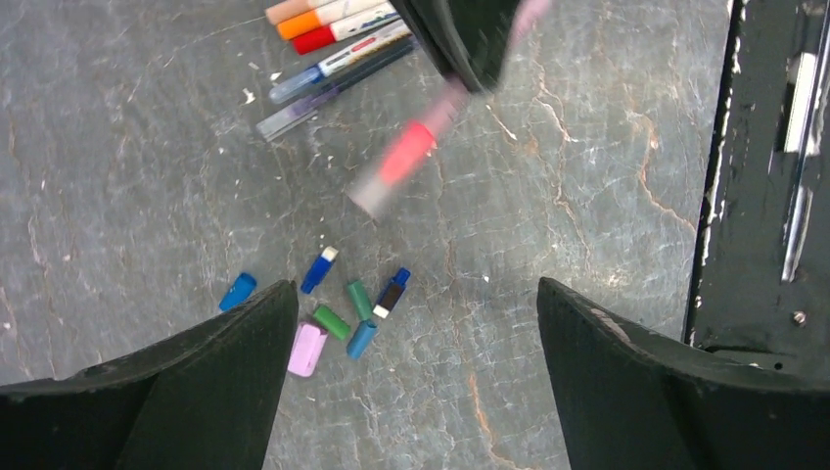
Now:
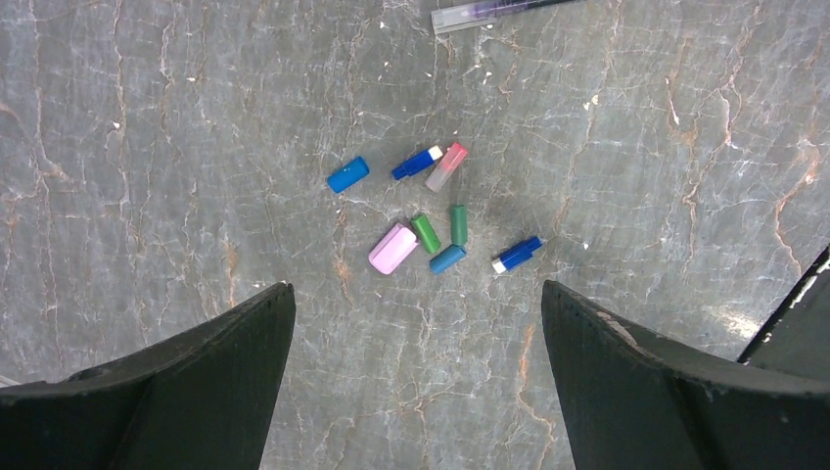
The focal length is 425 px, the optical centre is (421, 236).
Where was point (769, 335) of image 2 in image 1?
[699, 298]
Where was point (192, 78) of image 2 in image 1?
[67, 257]
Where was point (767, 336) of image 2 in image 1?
[698, 300]
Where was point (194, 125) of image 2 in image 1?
[81, 299]
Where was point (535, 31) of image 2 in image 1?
[356, 108]
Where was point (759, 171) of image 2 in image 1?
[607, 153]
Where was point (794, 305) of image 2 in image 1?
[705, 262]
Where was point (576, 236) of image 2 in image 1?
[473, 273]
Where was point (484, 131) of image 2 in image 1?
[347, 208]
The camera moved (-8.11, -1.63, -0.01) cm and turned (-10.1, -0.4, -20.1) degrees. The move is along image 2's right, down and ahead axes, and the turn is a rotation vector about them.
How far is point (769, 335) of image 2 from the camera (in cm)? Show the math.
Match in image 1: (699, 298)
Lens distortion: small
Corrected for the turn = (699, 298) rotated by (10.1, 0.4, 20.1) degrees = (670, 314)
Shift in x = 670 - 769 = -99 px
Pixels from centre = 670 - 421 = 249 px
Depth = (focal length * move right - pixels from centre * move ahead) / shift = (425 * (-8.11) - 249 * (-0.01)) / (-99) = (-3446.75 - (-2.49)) / (-99) = -3444.26 / (-99) = 34.8 cm
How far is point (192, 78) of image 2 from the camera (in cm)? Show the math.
Match in image 1: (67, 257)
Lens distortion: small
Corrected for the turn = (67, 257) rotated by (10.1, 0.4, 20.1) degrees = (88, 57)
Shift in x = 88 - 192 = -104 px
Pixels from centre = 88 - 421 = -333 px
Depth = (focal length * move right - pixels from centre * move ahead) / shift = (425 * (-8.11) - (-333) * (-0.01)) / (-104) = (-3446.75 - 3.33) / (-104) = -3450.08 / (-104) = 33.2 cm
